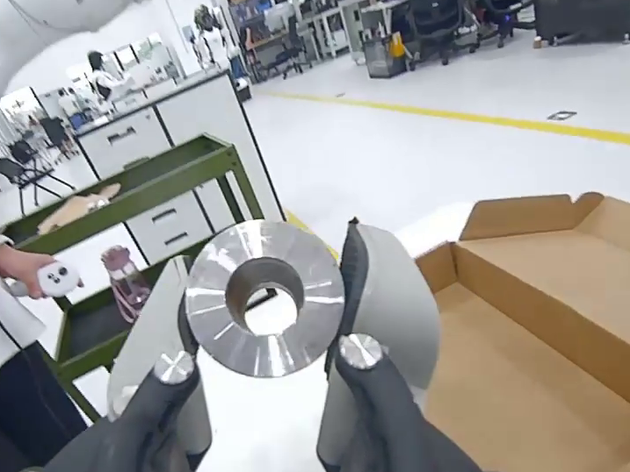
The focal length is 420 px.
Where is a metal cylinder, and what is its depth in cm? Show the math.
Position in the image: (314, 284)
Endpoints: (185, 299), (343, 299)
Span in the image = 343 - 185 = 158 px
Actual span ≈ 4.0 cm
Distance = focal length × actual span / span in the image = 420 × 4.0 / 158 = 10.6 cm
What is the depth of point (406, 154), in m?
2.561
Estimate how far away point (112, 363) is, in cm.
113.1
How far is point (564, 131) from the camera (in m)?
1.998
